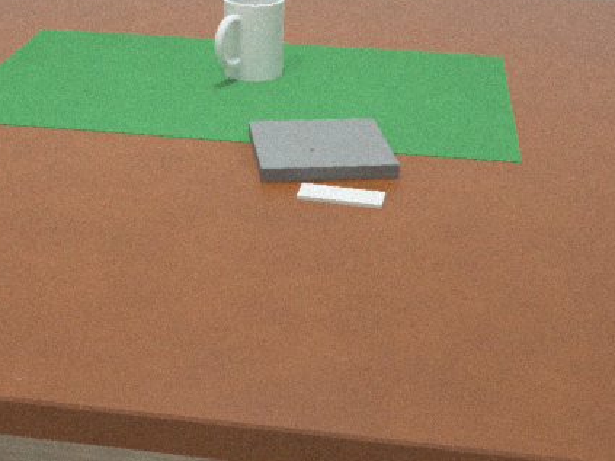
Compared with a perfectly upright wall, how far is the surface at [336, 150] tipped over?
Approximately 90 deg.
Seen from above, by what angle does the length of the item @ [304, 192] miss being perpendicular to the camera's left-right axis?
Approximately 81 deg.
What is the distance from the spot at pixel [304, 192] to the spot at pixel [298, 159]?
Approximately 0.049 metres.
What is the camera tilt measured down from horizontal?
Approximately 27 deg.
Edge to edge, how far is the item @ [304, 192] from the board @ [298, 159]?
Approximately 0.012 metres.
